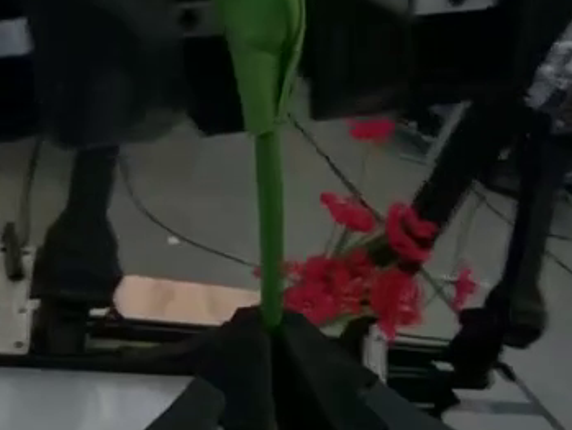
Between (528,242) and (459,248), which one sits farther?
(459,248)

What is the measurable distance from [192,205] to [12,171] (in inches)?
38.42

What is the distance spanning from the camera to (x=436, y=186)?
0.592 metres

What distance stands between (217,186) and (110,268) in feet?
9.406

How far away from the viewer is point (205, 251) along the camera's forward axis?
2.647 m

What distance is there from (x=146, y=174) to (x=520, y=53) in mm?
3098

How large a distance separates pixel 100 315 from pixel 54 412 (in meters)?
0.142

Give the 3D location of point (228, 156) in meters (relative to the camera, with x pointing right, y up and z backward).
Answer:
(-0.422, 0.416, -3.841)

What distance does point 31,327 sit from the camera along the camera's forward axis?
21.69 inches

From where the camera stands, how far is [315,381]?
7.4 centimetres

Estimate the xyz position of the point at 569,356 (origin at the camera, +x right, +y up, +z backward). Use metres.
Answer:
(1.474, -0.746, -2.895)

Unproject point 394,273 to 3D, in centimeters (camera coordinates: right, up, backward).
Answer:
(8.1, -4.5, -41.2)

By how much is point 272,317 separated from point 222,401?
0.036 m

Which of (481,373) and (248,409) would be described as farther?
(481,373)

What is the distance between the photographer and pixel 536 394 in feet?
8.083

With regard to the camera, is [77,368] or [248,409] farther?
[77,368]

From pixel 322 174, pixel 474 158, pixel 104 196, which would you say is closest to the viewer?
pixel 104 196

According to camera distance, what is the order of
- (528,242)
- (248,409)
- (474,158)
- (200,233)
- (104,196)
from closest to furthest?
(248,409), (104,196), (474,158), (528,242), (200,233)

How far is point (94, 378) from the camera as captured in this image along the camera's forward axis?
0.553 m

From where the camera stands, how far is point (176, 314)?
68.3 cm

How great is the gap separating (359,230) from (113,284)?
0.842ft

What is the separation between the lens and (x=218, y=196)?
3.251 m

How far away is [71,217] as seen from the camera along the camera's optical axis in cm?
49.9
